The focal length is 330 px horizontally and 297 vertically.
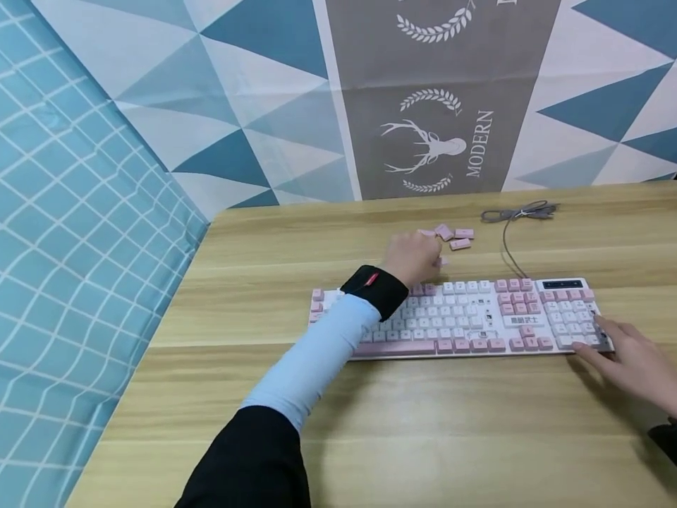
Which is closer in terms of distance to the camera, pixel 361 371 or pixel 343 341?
pixel 343 341

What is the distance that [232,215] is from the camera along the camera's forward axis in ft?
2.519

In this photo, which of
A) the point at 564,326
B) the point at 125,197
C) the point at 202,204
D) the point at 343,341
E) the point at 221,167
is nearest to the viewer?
the point at 343,341

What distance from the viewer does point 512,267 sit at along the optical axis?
52.6 cm

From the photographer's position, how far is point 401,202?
0.695m

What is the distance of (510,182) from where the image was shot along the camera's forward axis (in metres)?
0.632

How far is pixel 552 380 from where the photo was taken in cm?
40.0

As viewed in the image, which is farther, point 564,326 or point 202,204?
point 202,204

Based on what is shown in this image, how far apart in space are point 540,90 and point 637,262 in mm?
346

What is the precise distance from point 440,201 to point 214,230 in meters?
0.489

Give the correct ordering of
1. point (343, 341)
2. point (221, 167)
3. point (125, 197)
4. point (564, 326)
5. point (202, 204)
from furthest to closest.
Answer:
point (202, 204), point (221, 167), point (125, 197), point (564, 326), point (343, 341)

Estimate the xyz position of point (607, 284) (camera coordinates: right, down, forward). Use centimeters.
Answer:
(41.7, 5.3, 45.9)

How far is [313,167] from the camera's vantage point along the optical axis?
2.168ft

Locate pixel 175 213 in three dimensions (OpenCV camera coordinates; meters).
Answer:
(-0.314, -0.087, 0.689)

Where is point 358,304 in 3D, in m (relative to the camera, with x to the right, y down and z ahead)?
(0.024, 0.064, 0.374)

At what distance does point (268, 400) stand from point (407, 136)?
499 mm

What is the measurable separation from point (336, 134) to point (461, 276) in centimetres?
35.7

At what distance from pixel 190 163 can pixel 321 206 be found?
262 millimetres

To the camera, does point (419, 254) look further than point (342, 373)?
No

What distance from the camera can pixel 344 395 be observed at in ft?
1.498

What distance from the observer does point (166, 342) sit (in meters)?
0.564

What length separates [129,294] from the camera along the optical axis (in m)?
0.587

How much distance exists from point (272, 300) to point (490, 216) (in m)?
0.438
